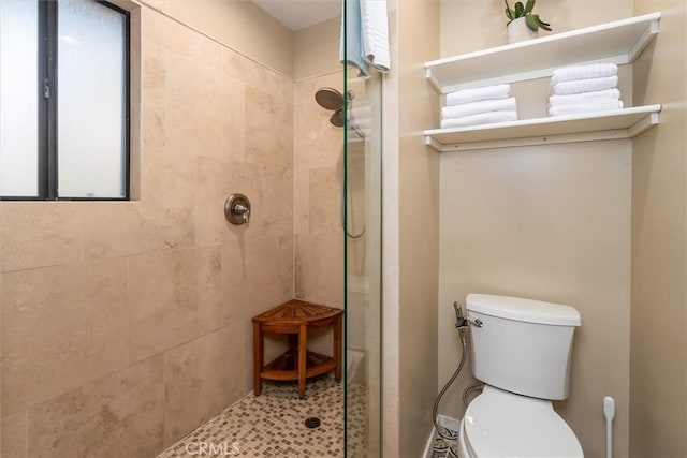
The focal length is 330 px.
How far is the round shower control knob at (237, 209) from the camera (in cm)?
177.8
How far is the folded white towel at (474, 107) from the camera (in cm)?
133.8
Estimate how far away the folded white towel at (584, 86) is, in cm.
118.8
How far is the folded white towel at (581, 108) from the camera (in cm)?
118.3
